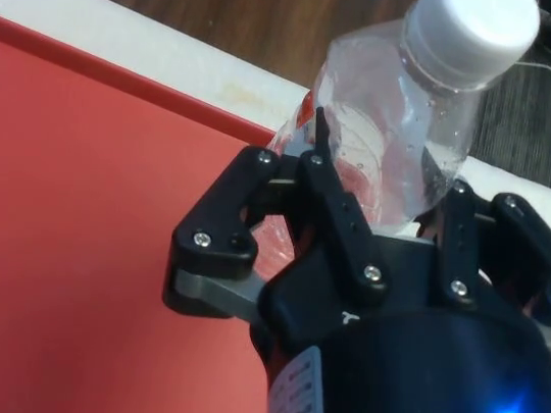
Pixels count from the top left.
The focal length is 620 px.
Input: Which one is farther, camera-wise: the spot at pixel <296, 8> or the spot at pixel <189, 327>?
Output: spot at pixel <296, 8>
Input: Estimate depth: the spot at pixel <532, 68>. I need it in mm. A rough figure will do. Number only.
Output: 1597
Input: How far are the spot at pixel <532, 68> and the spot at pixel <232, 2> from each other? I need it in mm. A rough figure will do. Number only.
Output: 1294
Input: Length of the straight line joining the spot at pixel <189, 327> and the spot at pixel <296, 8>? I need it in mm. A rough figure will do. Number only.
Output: 289
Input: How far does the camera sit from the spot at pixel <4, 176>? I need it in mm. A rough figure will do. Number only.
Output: 396
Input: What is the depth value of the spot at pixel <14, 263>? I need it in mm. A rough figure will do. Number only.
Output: 382
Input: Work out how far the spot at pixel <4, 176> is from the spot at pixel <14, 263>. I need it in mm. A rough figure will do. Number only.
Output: 56
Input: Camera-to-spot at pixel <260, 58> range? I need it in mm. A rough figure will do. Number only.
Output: 507
